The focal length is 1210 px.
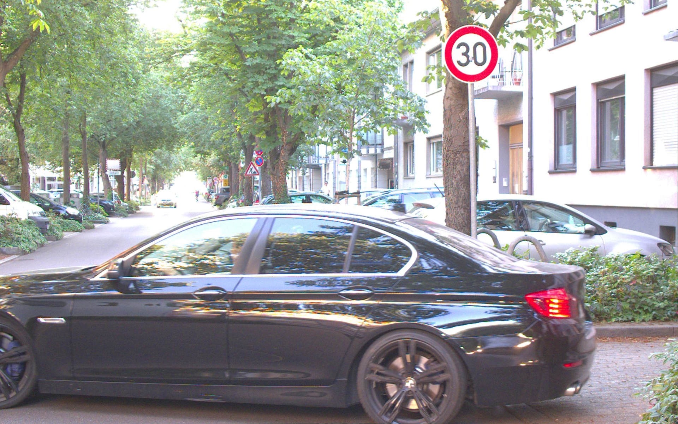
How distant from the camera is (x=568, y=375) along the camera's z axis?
291 inches

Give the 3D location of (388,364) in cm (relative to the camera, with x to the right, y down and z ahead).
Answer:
(32, 96, 745)

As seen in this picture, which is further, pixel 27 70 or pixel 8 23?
pixel 27 70

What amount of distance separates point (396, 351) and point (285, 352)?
0.71 m

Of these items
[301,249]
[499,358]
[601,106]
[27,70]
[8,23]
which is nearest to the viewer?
[499,358]

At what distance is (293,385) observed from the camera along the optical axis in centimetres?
775

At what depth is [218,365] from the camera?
26.0 ft

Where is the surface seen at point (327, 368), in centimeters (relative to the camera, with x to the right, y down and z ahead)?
(-6, 102, 773)

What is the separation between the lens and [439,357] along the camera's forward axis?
24.6ft

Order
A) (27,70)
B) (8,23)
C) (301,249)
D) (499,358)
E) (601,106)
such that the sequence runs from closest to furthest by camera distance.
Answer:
(499,358)
(301,249)
(601,106)
(8,23)
(27,70)

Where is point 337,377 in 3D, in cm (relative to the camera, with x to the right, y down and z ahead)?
(0, 106, 764)

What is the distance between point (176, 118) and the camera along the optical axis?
77.7 m

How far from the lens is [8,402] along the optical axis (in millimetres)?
8264

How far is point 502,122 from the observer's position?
119 ft

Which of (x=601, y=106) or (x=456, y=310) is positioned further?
(x=601, y=106)

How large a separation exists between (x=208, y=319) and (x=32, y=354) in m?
1.40

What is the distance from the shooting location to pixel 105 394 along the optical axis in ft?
26.4

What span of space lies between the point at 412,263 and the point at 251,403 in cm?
136

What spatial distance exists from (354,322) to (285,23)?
1211 inches

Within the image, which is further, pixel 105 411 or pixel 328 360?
pixel 105 411

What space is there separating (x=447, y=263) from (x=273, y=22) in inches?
1354

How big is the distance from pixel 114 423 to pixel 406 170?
1753 inches

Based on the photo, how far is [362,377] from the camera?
759cm
